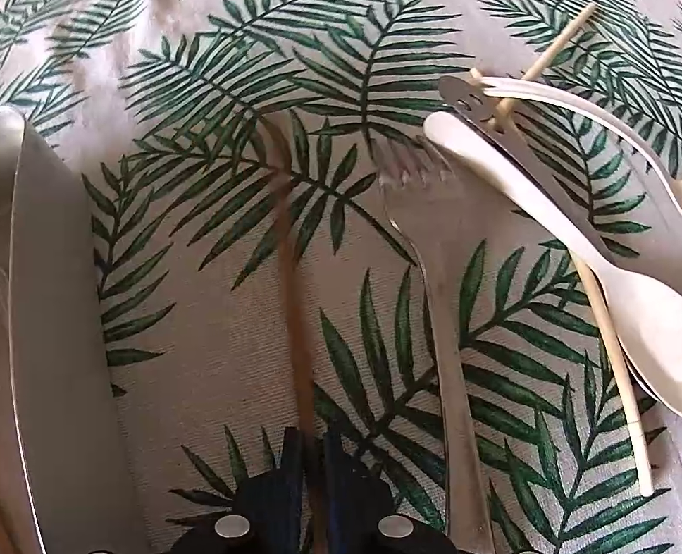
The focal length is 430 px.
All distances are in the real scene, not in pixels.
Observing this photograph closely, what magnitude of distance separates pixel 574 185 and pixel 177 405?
177 mm

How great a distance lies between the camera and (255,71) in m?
0.188

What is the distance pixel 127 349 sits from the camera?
136mm

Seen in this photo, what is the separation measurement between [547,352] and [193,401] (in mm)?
120

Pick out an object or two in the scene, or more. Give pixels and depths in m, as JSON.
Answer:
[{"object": "smiley cutout", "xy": [462, 99], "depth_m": 0.164}, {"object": "thin brown chopstick", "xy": [289, 250], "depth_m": 0.150}]

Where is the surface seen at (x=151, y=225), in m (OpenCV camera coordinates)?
(-0.072, -0.022, 0.155)

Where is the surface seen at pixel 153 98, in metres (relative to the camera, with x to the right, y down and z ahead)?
(-0.088, -0.089, 0.184)

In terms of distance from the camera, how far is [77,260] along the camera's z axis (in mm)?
134

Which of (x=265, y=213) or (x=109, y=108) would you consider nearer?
(x=265, y=213)

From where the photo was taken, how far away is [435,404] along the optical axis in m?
0.129

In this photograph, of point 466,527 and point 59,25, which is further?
point 59,25

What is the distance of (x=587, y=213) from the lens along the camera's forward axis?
15.8cm

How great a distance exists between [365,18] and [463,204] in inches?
4.92

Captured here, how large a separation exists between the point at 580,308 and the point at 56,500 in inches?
6.81

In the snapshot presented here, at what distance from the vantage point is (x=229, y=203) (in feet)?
0.519

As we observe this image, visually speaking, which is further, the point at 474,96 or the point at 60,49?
the point at 60,49

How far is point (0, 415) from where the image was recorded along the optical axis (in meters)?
0.125

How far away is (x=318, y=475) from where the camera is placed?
0.119m
